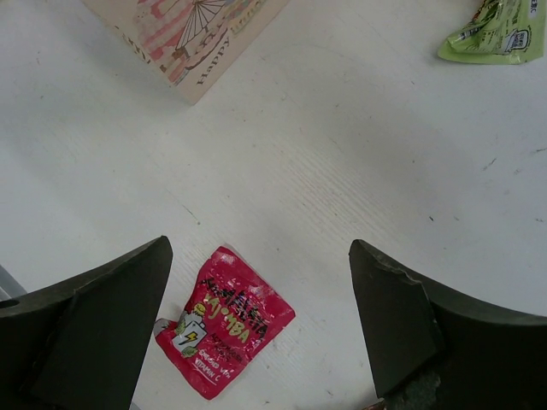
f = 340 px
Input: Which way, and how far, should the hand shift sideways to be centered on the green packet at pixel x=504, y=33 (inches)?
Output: Right 7.5 in.
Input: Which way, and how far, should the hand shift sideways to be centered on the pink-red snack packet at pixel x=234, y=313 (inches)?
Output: Left 1.1 in.
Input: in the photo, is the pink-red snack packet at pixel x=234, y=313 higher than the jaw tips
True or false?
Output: False.
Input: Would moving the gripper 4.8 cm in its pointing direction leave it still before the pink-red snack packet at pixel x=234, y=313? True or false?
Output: False.
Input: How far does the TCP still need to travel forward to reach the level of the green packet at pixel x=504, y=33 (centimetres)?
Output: Around 19.9 cm.
